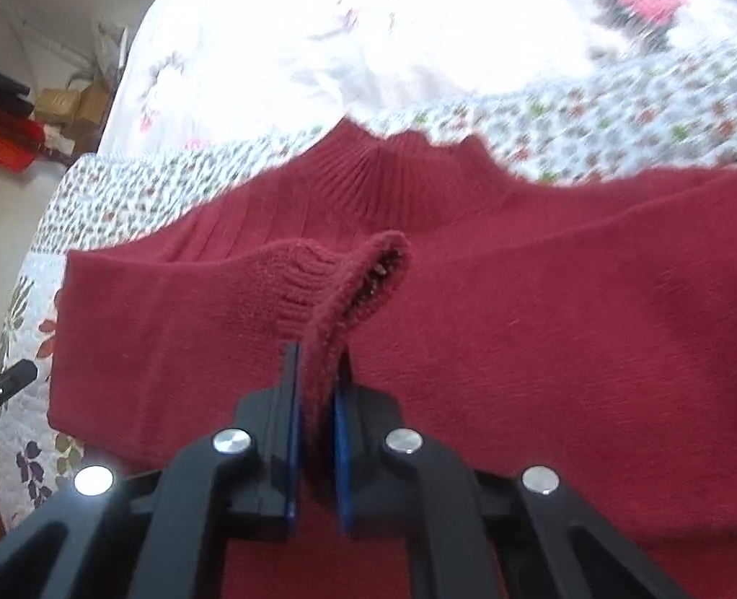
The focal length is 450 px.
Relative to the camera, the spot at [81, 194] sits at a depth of 50.0cm.
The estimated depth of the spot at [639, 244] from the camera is 17.6cm.
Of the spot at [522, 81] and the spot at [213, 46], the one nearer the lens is the spot at [522, 81].
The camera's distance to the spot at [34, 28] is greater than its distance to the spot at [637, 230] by 145.5cm.
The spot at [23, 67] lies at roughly 166.6cm from the camera.
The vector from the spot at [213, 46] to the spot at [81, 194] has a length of 47.7cm.
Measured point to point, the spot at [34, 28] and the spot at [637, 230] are 290.3cm apart.
